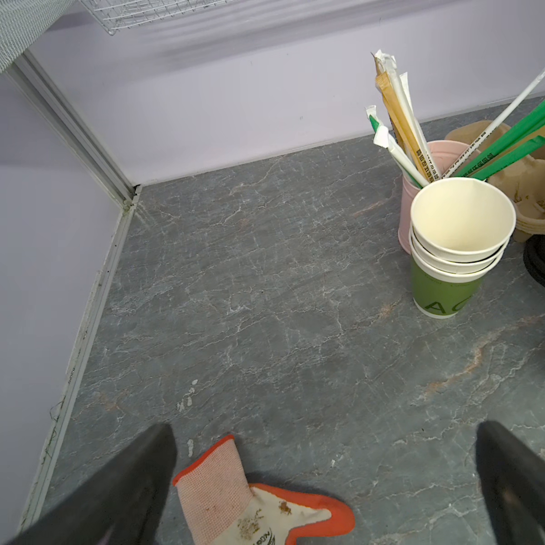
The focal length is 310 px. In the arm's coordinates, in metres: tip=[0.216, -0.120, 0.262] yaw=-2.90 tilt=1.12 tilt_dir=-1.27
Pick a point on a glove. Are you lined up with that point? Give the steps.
Glove: pixel (254, 508)
Where the gripper would land if lowered straight down: (350, 491)
Offset right in the picture: about -0.088 m
Offset up in the picture: about -0.012 m
Picture right, in the arm's axes = (cos(yaw), sin(yaw)) = (cos(-2.90), sin(-2.90)) = (-0.971, -0.239)
Picture up, in the arm's axes = (-sin(yaw), cos(yaw)) = (0.239, -0.971)
Move = offset right * picture right + offset up * picture up = -0.088 * (-0.971, -0.239) + (-0.012) * (0.239, -0.971) = (0.083, 0.033) m
Target = tip + move = (0.216, -0.120) + (0.083, 0.033) = (0.299, -0.087) m
Length of the move = sqrt(0.083^2 + 0.033^2) = 0.089 m
Lined up (within 0.02 m)? 0.089 >= 0.02, so no
